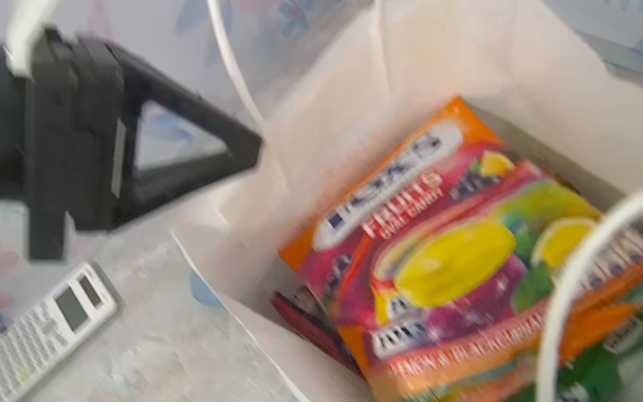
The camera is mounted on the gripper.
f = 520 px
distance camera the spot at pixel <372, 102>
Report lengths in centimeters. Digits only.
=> 29.9
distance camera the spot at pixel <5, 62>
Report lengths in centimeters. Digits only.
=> 18.0
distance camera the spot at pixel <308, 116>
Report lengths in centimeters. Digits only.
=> 28.0
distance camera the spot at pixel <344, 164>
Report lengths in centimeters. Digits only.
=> 30.6
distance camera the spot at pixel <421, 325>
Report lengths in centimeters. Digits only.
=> 24.7
